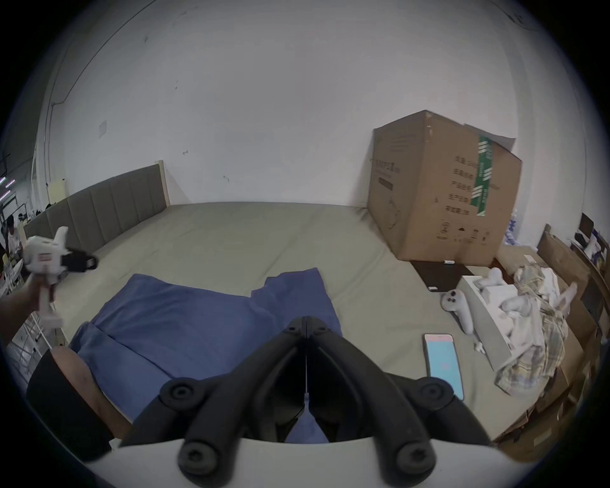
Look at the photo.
Q1. Please identify which of the spot at [424, 173] and the spot at [427, 266] is nearest the camera.
A1. The spot at [424, 173]

Q2. how much behind the spot at [451, 326] is the spot at [431, 157]
In centimetres, please.
A2. 8.5 centimeters

Q3. If I'm looking through this camera, how far away is the spot at [297, 202]? In centimetres, please.
A3. 113.3 centimeters

Q4. depth of the spot at [249, 165]
In centimetres, please.
A4. 104.0 centimeters

Q5. If I'm looking through this camera, how far away is the spot at [177, 197]? In centimetres, please.
A5. 116.9 centimeters

Q6. What distance is there between the spot at [424, 173] and the spot at [249, 165]? In centimetres, please.
A6. 97.5 centimeters

